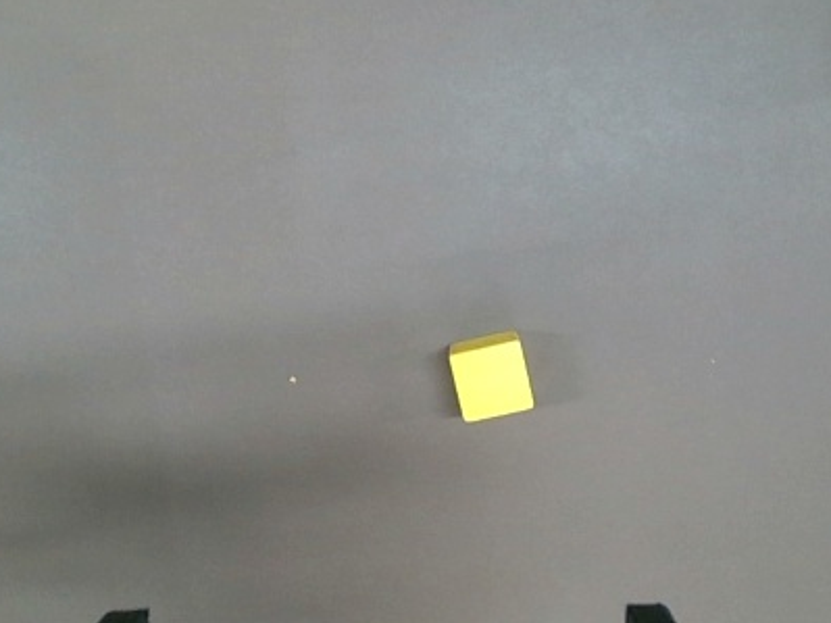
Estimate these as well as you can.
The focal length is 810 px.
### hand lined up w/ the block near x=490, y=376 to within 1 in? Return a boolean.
false

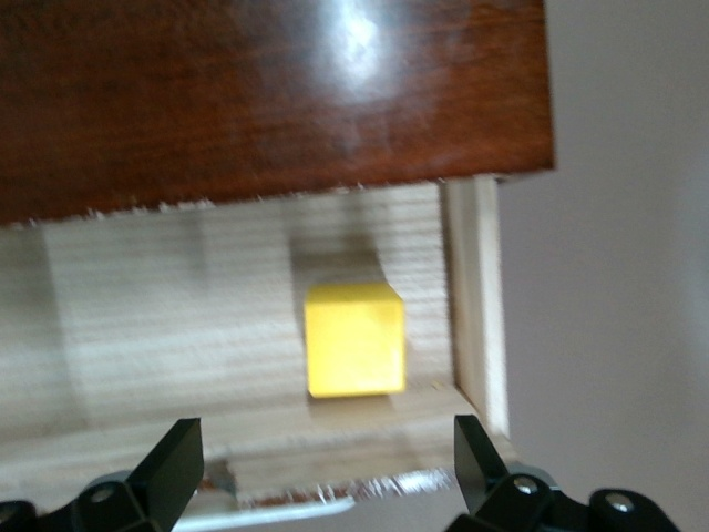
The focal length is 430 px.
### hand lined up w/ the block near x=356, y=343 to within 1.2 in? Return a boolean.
true

